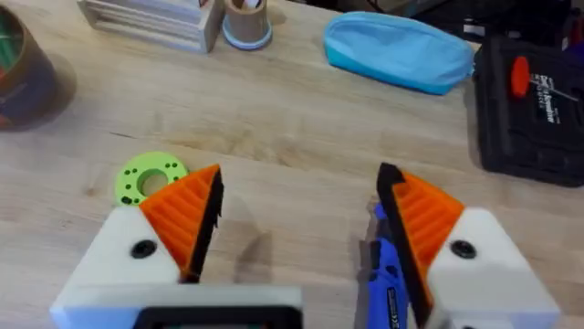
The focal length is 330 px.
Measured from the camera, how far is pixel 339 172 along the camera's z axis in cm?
48.1

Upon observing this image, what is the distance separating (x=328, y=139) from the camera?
1.637 ft

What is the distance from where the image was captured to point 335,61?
0.542 metres

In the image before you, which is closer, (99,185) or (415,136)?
(99,185)

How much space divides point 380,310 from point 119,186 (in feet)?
1.130

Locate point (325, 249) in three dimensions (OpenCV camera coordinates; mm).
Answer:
(38, 118, 436)

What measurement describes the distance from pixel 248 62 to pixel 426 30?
270 millimetres

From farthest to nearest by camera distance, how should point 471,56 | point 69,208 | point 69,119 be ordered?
point 471,56 > point 69,119 > point 69,208

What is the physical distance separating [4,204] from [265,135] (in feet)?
1.087

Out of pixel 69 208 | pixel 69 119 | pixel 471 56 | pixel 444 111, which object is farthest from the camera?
pixel 444 111

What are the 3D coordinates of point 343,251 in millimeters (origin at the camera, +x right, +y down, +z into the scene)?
(62, 121, 438)

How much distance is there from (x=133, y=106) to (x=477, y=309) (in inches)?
19.11

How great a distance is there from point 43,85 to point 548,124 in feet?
2.278

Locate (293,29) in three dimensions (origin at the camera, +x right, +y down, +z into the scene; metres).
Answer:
(-0.004, -0.222, 0.570)

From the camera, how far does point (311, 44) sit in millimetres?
563

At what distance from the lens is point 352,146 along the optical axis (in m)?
0.500

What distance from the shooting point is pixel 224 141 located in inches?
18.68

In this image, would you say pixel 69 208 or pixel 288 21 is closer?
pixel 69 208

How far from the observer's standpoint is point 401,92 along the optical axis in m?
0.551

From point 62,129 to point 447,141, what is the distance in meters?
0.559

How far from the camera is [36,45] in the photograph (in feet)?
1.334

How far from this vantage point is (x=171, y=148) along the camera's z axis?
0.459m

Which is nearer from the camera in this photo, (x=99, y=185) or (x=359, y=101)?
(x=99, y=185)
